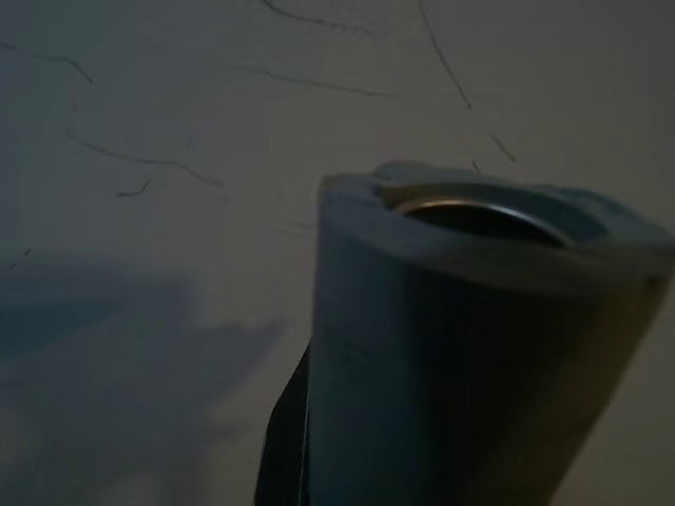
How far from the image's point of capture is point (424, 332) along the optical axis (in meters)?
0.087

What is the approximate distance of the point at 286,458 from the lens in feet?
0.220

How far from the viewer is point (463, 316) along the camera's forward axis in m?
0.094

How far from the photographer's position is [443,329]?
0.089 metres

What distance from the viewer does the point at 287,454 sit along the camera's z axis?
6.7 cm

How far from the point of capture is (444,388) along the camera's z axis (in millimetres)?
86

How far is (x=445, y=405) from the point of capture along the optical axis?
3.44 inches
